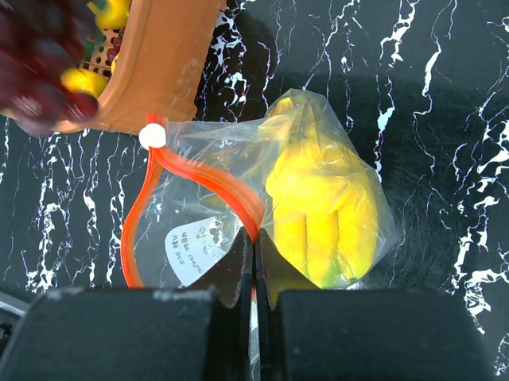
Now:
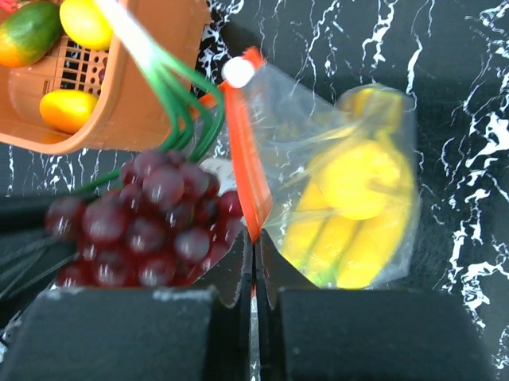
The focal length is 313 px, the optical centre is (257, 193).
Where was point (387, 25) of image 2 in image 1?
[407, 25]
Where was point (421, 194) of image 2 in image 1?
[429, 198]
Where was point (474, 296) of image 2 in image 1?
[476, 302]
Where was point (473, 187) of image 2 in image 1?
[483, 194]
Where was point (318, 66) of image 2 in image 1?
[334, 61]
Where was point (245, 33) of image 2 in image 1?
[260, 23]
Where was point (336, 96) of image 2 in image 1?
[350, 93]
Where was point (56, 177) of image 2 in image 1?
[54, 158]
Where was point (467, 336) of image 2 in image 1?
on the gripper
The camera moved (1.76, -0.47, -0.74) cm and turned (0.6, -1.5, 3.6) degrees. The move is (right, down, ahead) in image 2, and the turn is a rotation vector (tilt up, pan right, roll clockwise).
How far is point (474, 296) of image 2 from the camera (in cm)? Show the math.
In image 1: (476, 302)
Lens distortion: small
Corrected for the turn = (476, 302) rotated by (-0.6, 1.5, -3.6) degrees = (496, 293)
Shift in x = 496 - 474 = 22 px
Pixels from centre = 496 - 257 = 239 px
Depth = (focal length * move right - pixels from centre * move ahead) / shift = (313 * 1.76 - 239 * (-0.74)) / 22 = (550.88 - (-176.86)) / 22 = 727.74 / 22 = 33.1 cm
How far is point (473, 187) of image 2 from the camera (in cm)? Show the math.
In image 1: (483, 194)
Lens distortion: small
Corrected for the turn = (483, 194) rotated by (-0.6, 1.5, -3.6) degrees = (495, 183)
Shift in x = 495 - 473 = 22 px
Pixels from centre = 495 - 257 = 238 px
Depth = (focal length * move right - pixels from centre * move ahead) / shift = (313 * 1.76 - 238 * (-0.74)) / 22 = (550.88 - (-176.12)) / 22 = 727 / 22 = 33.0 cm
